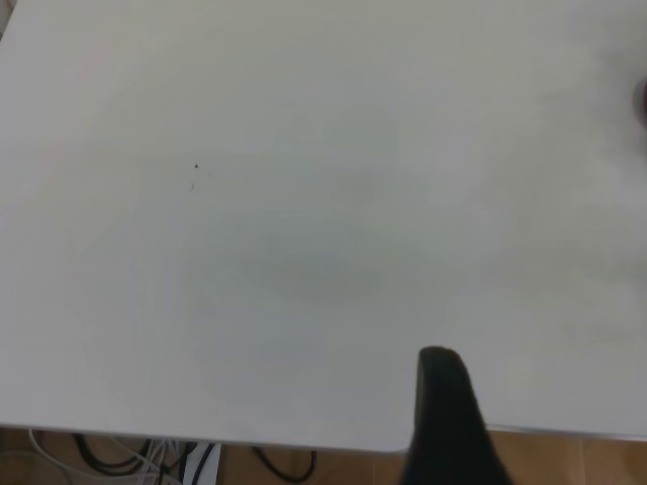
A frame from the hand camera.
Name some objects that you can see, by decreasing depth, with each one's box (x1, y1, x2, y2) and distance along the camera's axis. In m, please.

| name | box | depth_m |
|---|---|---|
| white cable | [0, 450, 73, 485] | 1.482 |
| black cable | [73, 433, 151, 477] | 1.480 |

